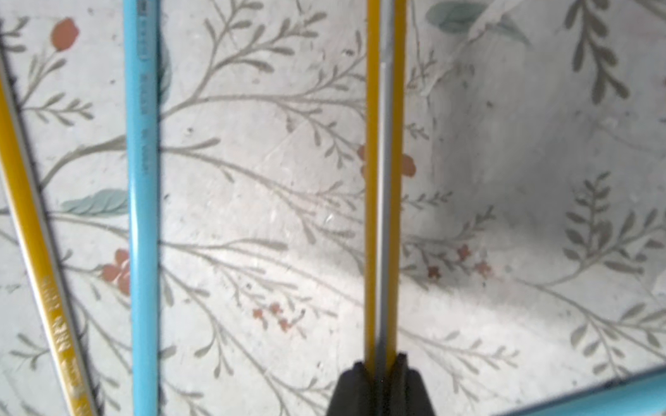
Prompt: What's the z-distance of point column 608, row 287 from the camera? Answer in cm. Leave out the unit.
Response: 10.7

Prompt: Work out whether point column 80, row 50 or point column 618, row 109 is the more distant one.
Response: point column 80, row 50

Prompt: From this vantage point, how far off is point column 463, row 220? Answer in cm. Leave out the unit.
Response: 11.0

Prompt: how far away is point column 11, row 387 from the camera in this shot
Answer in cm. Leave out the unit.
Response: 17.6

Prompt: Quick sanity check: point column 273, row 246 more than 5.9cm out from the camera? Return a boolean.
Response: true

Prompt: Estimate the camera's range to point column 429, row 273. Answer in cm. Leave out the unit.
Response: 11.8

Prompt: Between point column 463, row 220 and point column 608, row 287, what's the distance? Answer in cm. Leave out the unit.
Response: 4.2

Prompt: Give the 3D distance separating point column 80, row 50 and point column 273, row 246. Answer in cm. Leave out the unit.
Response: 7.1

